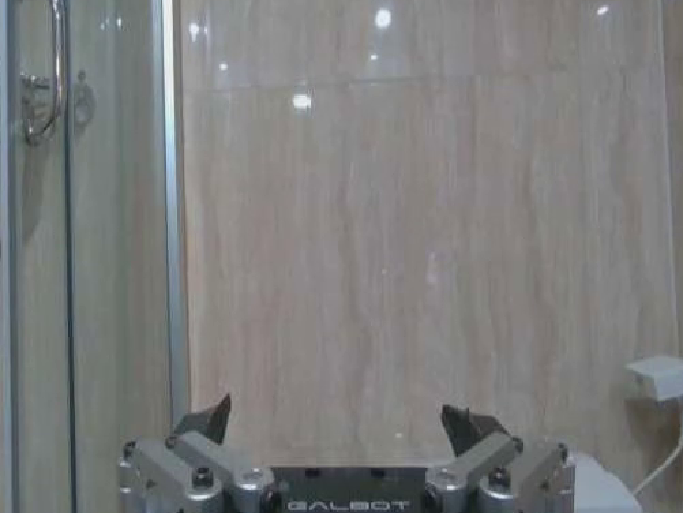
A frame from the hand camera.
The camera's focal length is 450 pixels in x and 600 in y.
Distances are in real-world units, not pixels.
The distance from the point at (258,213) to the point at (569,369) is 74.6 centimetres.
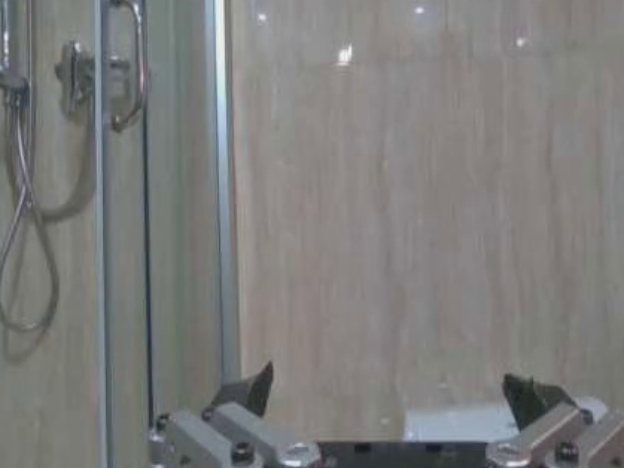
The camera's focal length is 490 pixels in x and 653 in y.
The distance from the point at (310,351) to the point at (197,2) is 68.8 centimetres.
